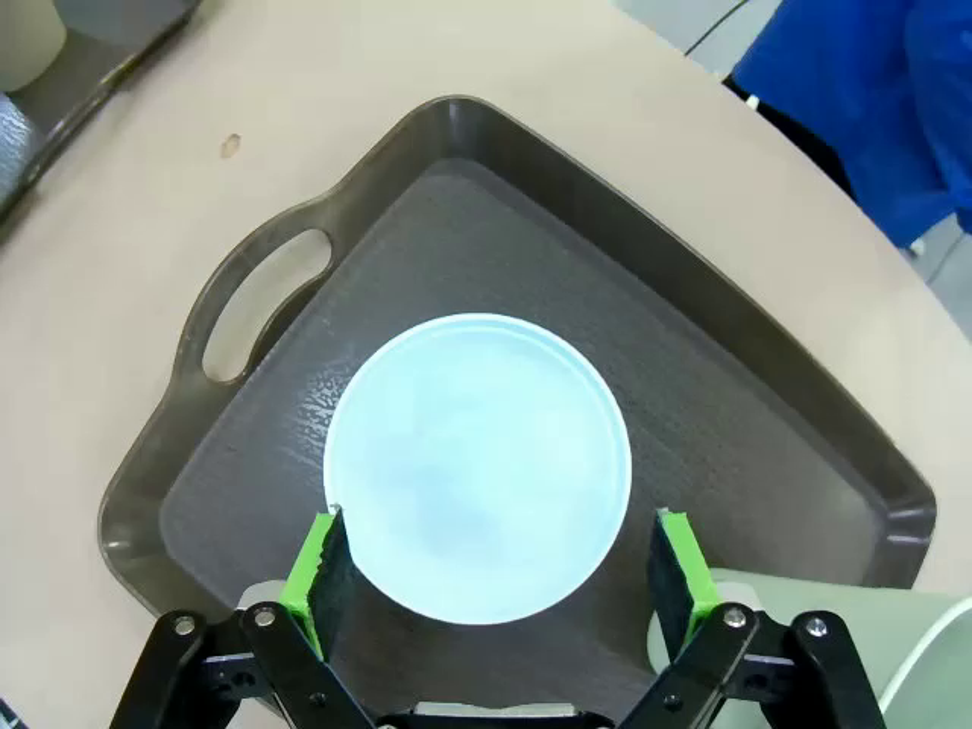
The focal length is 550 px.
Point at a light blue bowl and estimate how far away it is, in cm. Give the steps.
Pixel: (480, 463)
Endpoints: (416, 327), (543, 610)
Size in the image = √((543 - 416)² + (610 - 327)²) = 310 px
True size ≈ 11.3 cm
Distance from the camera = focal length × true size / size in the image = 550 × 11.3 / 310 = 20.0 cm
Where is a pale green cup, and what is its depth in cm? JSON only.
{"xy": [877, 626], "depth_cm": 11.7}
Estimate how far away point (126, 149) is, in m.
0.252
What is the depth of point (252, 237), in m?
0.217
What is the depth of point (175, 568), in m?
0.218
